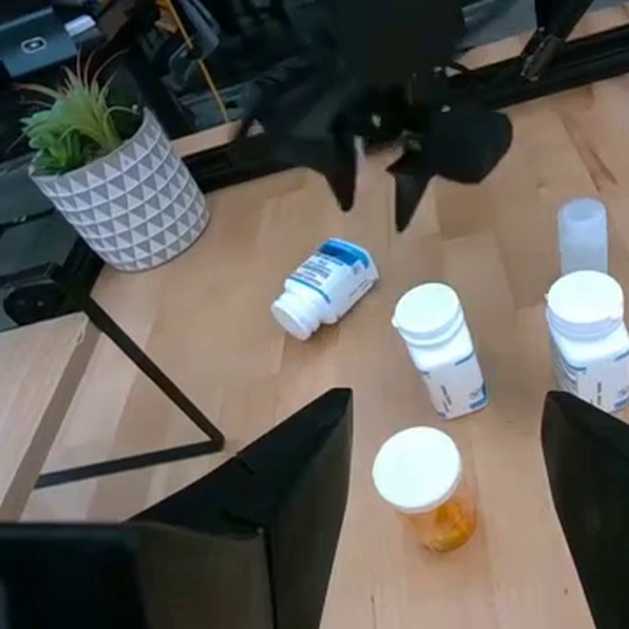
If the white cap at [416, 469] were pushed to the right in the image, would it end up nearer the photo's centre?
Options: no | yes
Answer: no
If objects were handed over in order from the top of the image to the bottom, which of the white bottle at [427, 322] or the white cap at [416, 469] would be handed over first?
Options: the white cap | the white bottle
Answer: the white bottle
